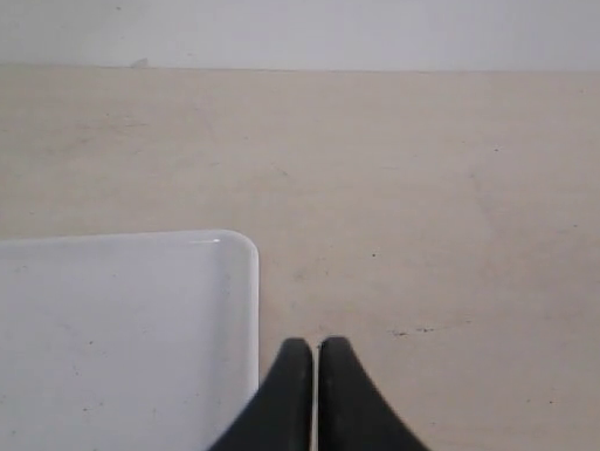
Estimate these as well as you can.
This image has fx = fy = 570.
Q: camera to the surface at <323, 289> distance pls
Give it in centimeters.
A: Approx. 37.2 centimeters.
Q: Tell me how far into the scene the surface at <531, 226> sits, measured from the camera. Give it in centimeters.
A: Approx. 41.9 centimeters.
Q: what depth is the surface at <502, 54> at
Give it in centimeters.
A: Approx. 62.1 centimeters.
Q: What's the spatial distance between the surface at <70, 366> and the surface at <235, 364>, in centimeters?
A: Approx. 9.1 centimeters.
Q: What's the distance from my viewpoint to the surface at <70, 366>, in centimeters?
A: Approx. 32.9 centimeters.
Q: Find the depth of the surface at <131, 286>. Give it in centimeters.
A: Approx. 37.9 centimeters.
